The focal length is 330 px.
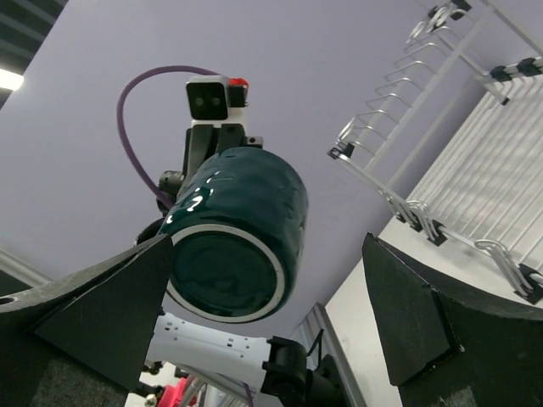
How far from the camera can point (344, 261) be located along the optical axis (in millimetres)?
847

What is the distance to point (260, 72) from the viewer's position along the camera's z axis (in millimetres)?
752

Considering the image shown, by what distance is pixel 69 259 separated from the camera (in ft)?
2.59

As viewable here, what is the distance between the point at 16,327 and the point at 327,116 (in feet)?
2.53

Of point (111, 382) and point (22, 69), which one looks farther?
point (22, 69)

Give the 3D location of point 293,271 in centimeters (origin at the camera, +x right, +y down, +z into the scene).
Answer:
(0.8, 3.7, 17.5)

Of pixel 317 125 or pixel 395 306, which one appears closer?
pixel 395 306

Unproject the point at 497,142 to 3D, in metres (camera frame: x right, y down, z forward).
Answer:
(0.410, -0.112, 0.617)

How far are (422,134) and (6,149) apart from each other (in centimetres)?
96.1

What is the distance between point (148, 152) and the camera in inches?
30.03

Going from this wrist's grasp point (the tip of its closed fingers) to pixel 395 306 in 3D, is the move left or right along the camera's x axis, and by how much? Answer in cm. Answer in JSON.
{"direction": "right", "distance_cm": 4.3}

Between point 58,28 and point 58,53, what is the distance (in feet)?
0.17

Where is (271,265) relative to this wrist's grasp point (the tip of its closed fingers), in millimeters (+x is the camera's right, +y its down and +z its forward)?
(2, 14, 21)

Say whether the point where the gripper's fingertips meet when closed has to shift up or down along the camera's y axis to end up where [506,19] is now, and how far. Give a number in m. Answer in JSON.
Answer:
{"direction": "up", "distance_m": 0.279}

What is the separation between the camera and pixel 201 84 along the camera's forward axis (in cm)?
32.9

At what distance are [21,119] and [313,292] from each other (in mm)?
791

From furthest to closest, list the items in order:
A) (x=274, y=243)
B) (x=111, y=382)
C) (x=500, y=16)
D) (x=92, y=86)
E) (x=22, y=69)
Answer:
(x=22, y=69) > (x=92, y=86) > (x=500, y=16) > (x=274, y=243) > (x=111, y=382)

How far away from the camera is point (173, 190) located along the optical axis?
39.7cm

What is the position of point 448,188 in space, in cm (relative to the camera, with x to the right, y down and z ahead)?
(34.2, -2.7, 66.7)

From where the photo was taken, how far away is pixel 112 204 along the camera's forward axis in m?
0.78

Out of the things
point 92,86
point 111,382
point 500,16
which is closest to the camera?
point 111,382

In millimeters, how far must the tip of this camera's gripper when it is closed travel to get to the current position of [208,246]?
37

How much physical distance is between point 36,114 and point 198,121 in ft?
1.98

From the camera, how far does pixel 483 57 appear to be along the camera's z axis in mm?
703

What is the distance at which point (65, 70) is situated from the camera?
0.72 meters

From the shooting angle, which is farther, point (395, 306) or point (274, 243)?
point (274, 243)

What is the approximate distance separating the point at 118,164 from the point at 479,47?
82.6 cm
